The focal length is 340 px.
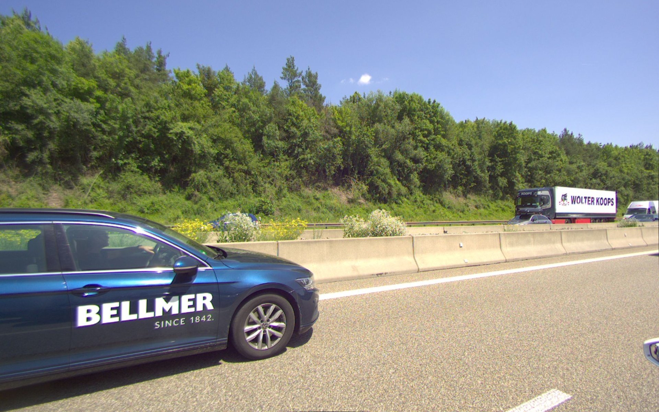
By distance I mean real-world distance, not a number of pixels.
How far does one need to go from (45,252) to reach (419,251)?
23.3 ft

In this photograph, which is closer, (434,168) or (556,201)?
(556,201)

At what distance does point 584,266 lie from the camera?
29.2 ft

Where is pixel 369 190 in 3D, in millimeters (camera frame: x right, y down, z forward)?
(4808, -2194, 43193)

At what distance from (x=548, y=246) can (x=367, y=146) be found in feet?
107

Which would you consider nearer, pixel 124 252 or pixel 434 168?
pixel 124 252

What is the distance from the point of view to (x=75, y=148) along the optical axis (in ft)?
93.8

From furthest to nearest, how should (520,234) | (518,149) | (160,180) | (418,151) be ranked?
1. (518,149)
2. (418,151)
3. (160,180)
4. (520,234)

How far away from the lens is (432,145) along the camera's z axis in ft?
173

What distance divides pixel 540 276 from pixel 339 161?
3541 cm

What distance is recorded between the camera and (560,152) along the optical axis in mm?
72918

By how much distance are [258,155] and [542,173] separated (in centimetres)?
5723

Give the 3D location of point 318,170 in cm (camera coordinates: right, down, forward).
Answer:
(-180, -477, 4420)

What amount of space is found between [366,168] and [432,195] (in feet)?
37.3

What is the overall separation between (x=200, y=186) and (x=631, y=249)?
3055cm

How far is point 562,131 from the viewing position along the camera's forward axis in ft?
253

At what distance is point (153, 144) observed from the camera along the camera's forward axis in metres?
31.5

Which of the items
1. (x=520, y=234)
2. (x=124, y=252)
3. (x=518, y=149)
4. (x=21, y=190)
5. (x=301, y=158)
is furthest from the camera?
(x=518, y=149)

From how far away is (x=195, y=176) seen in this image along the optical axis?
31.0 meters

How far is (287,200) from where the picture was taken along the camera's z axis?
115 feet

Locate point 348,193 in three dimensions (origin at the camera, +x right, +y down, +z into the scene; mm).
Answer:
(2106, -1835, 42209)

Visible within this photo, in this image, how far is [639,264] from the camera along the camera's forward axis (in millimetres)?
9334

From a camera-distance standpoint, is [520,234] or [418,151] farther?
[418,151]
